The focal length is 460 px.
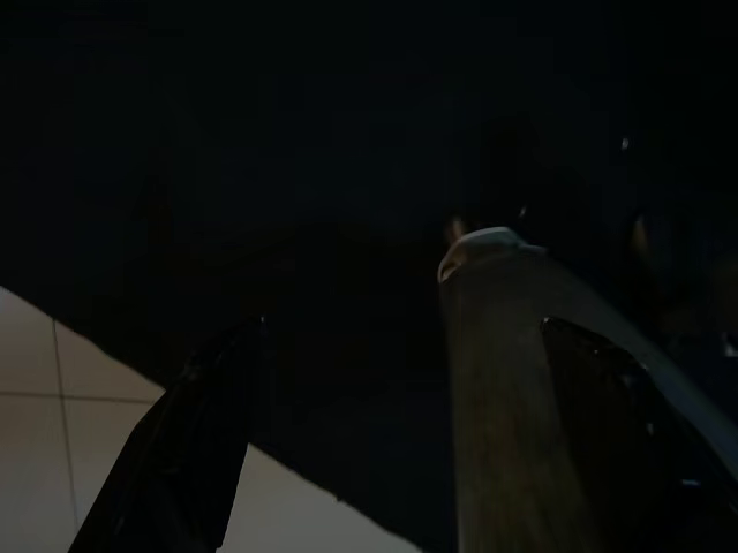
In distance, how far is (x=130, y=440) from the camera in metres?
0.072

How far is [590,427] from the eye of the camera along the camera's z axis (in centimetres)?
8.7

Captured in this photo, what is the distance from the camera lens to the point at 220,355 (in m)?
0.087

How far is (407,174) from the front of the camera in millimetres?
530

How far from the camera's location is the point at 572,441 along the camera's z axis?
0.308 ft

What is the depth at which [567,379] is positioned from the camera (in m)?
0.098

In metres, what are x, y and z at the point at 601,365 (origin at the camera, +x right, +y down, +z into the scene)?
(0.043, 0.016, 0.085)

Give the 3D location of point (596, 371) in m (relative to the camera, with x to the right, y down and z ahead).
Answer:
(0.042, 0.017, 0.085)

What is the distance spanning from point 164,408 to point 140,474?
1.3cm

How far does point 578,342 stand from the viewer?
0.095 metres

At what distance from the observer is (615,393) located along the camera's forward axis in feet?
0.258

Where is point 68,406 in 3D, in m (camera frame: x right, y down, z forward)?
(-0.475, 0.200, 0.705)

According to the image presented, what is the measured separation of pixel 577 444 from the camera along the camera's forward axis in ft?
0.302
